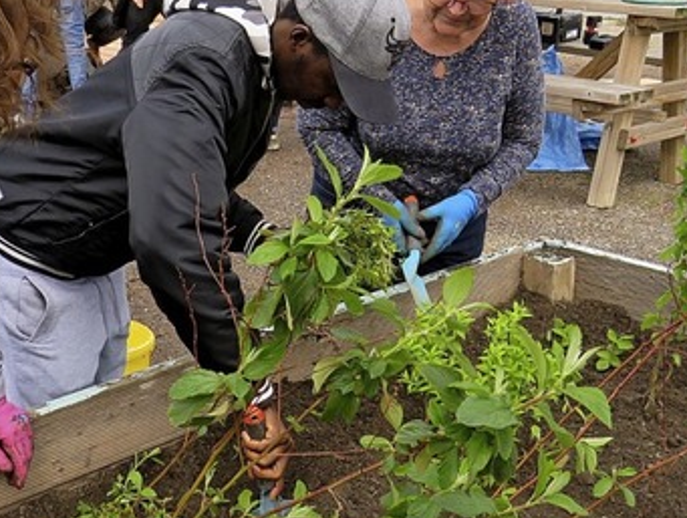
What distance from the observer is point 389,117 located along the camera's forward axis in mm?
2057

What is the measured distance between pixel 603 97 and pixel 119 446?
14.2ft

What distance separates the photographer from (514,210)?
6.11m

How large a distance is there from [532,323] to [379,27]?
1.31m

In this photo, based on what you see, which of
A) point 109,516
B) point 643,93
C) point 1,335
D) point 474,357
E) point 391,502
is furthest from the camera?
point 643,93

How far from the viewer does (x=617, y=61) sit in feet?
22.8

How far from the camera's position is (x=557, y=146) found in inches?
274

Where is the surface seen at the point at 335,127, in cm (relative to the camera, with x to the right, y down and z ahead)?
(-2, -33, 277)

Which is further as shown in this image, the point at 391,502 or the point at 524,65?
the point at 524,65

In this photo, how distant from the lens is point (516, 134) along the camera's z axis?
2.98 m

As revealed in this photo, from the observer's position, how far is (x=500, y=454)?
1.35 m

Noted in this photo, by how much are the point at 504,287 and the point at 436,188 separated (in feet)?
1.25

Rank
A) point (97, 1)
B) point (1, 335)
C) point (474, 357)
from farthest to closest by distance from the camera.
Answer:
point (97, 1) → point (474, 357) → point (1, 335)

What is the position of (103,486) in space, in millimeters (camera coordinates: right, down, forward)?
(-450, 427, 2073)

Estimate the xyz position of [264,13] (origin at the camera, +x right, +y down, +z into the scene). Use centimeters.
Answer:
(-14, -43, 193)

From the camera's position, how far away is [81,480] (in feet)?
6.82

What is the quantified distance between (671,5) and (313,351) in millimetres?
4179

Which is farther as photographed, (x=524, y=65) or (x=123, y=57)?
(x=524, y=65)

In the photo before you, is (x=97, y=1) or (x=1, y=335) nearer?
(x=1, y=335)

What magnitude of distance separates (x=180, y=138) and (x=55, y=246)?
0.56 meters

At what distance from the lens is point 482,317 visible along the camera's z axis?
9.74 ft

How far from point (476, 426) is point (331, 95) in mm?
887

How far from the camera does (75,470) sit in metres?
2.07
